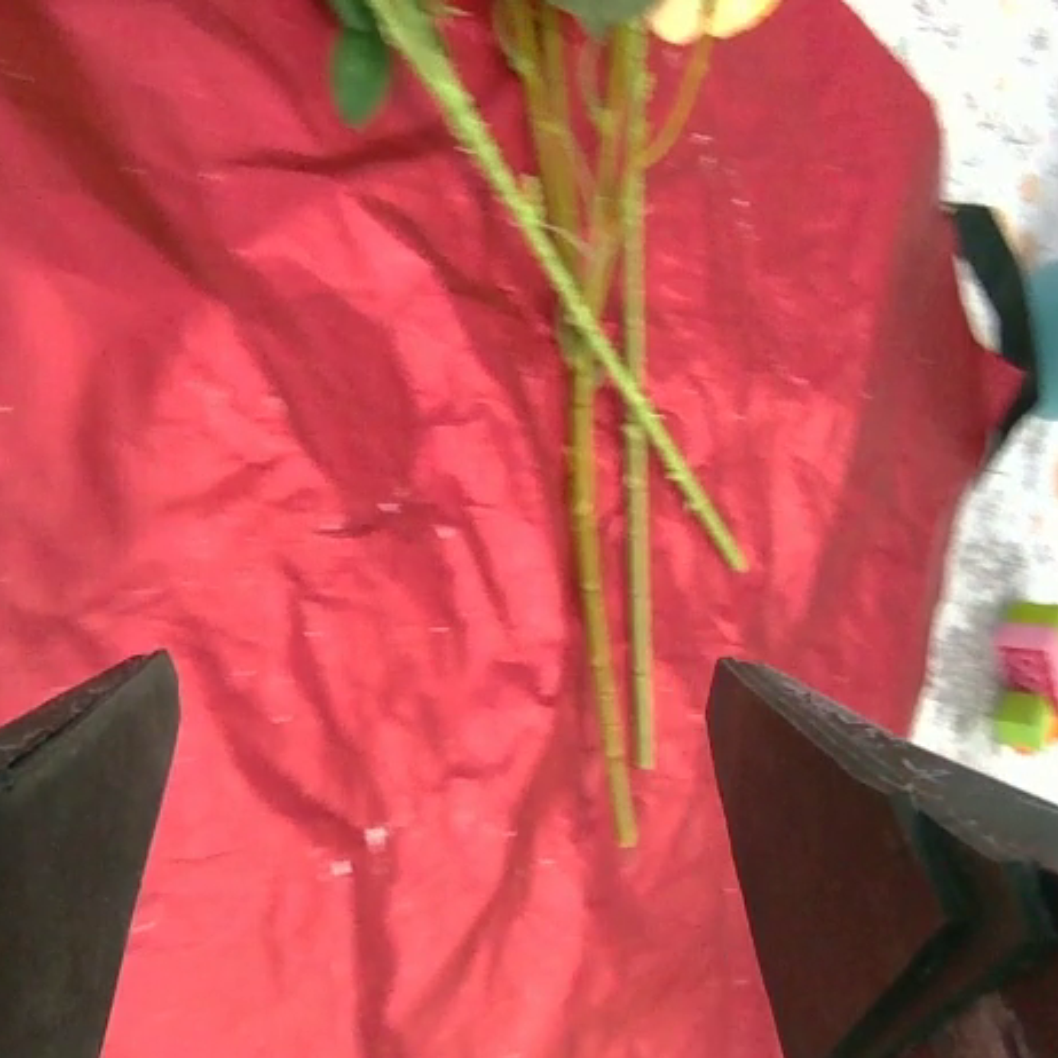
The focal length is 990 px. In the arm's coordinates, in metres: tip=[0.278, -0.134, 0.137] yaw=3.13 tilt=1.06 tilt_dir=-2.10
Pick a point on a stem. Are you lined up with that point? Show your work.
Stem: at (443, 90)
Spot straight below the gripper: (129, 631)
Gap right in the image ≈ 0.087 m
Gap up in the image ≈ 0.152 m
Image right, in the arm's axes = (cos(yaw), sin(yaw)) = (cos(3.13), sin(3.13)) = (-1.000, 0.012)
Image up, in the arm's axes = (-sin(yaw), cos(yaw)) = (-0.012, -1.000)
Move = gap right × image right + gap up × image up = 0.087 × (-1.000, 0.012) + 0.152 × (-0.012, -1.000) = (-0.089, -0.151) m
New position = tip + move = (0.278, -0.134) + (-0.089, -0.151) = (0.189, -0.285) m
Length of the move = √((-0.089)² + (-0.151)²) = 0.175 m
Lined up (within 0.02 m)? 0.175 ≥ 0.02, so no
